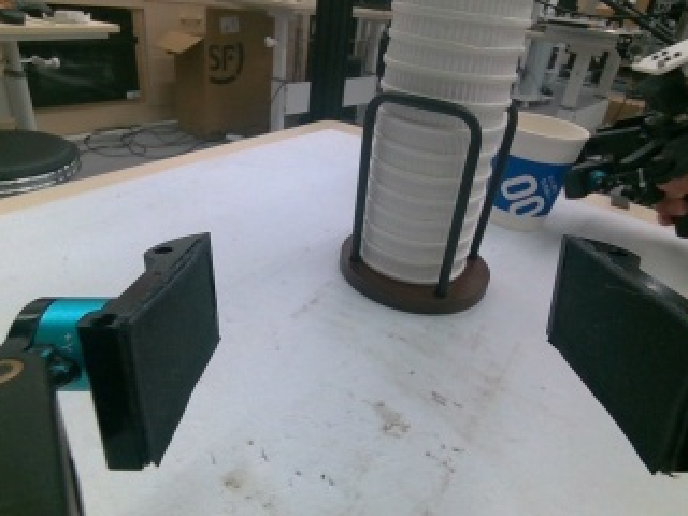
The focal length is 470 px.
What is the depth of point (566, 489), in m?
0.199
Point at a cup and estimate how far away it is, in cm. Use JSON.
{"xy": [549, 140], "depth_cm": 37.9}
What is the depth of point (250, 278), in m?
0.314
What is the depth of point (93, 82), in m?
2.403
